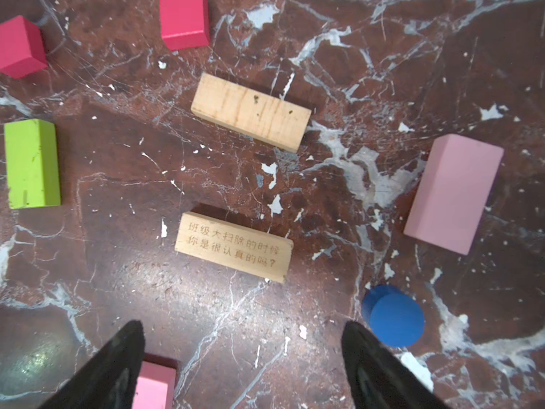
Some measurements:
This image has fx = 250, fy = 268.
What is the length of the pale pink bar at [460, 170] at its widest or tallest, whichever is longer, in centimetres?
6.0
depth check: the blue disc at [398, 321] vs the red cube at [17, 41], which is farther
red cube
